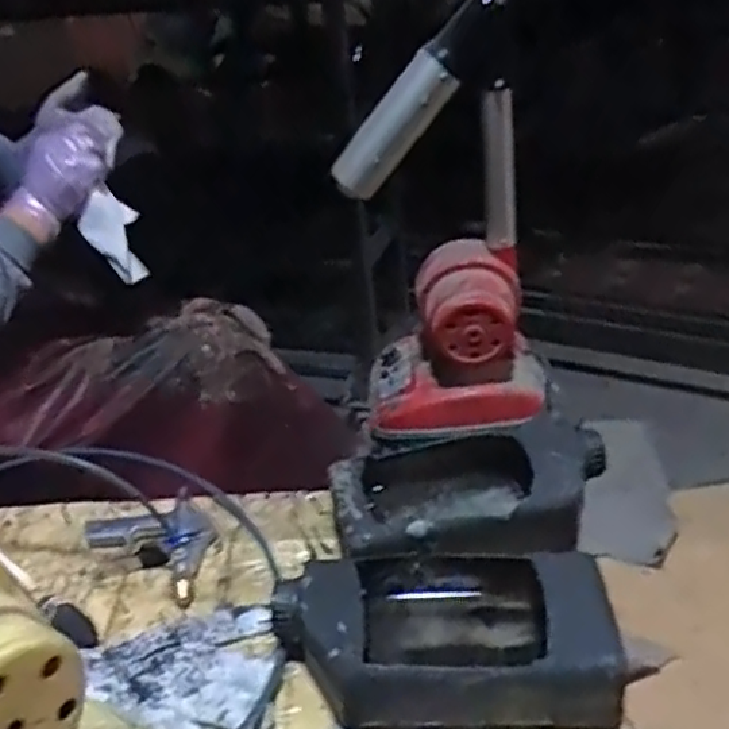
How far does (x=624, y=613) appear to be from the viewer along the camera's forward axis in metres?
1.21

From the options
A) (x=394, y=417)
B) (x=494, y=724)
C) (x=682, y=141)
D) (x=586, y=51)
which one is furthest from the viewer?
(x=682, y=141)

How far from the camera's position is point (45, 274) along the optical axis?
102.2 centimetres

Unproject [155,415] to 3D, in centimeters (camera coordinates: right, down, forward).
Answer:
(-26.4, 6.4, 104.8)

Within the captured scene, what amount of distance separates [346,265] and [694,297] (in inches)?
34.61

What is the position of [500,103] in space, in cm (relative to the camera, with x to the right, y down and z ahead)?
(14.0, -27.1, 89.9)

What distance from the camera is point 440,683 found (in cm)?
50.3

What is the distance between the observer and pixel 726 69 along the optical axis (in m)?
1.67

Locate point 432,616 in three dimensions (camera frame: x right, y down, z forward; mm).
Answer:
(49, 182, 602)

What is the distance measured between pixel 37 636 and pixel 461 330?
66.0 centimetres

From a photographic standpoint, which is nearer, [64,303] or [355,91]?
[64,303]

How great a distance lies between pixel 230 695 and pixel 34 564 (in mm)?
234

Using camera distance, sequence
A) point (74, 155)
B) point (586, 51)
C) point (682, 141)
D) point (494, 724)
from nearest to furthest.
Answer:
point (494, 724) → point (74, 155) → point (586, 51) → point (682, 141)

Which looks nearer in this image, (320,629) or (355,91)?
(320,629)

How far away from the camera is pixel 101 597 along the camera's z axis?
0.66 m

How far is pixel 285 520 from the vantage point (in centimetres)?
71.1

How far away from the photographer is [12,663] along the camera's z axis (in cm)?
36.0

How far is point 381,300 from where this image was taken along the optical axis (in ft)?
5.47

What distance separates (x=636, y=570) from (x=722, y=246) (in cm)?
92.3

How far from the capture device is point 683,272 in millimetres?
1923

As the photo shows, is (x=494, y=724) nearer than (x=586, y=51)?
Yes

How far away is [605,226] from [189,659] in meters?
1.50

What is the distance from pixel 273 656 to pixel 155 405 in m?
0.54
